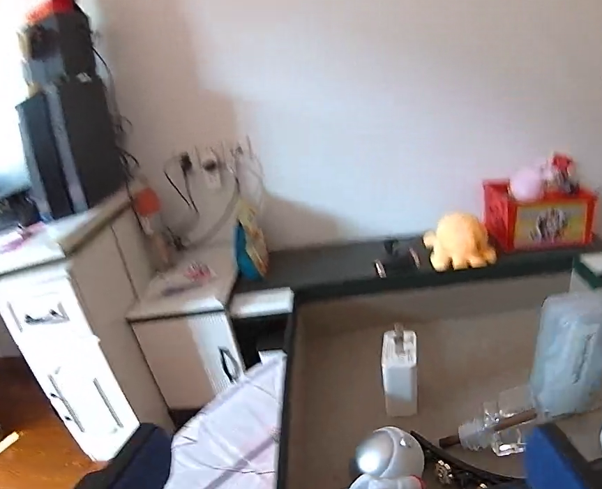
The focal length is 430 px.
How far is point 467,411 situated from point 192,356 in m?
1.001

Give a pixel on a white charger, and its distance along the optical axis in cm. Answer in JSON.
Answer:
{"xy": [400, 370], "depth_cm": 27.2}

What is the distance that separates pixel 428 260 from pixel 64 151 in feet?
3.429

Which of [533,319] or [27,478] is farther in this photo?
[27,478]

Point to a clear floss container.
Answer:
[577, 354]

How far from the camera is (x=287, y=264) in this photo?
1333 mm

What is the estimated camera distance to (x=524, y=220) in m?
1.146

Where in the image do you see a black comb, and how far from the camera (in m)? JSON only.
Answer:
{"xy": [459, 468], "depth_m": 0.222}

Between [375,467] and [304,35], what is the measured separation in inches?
49.15

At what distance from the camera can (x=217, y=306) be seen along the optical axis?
1092 mm

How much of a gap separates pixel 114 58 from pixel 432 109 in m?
1.035

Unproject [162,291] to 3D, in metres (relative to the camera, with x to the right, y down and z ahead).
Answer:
(-0.406, 0.129, 1.204)

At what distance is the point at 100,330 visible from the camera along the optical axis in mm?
995

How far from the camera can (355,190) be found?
4.484 feet

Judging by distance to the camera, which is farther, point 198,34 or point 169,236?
point 169,236

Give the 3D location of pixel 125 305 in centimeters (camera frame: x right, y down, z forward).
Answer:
(-49.7, 15.8, 113.6)

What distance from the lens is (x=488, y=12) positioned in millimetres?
1128

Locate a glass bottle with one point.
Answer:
(497, 430)

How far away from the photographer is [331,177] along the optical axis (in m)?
1.355

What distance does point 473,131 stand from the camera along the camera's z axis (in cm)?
127.2

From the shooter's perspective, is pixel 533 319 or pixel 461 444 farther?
pixel 533 319
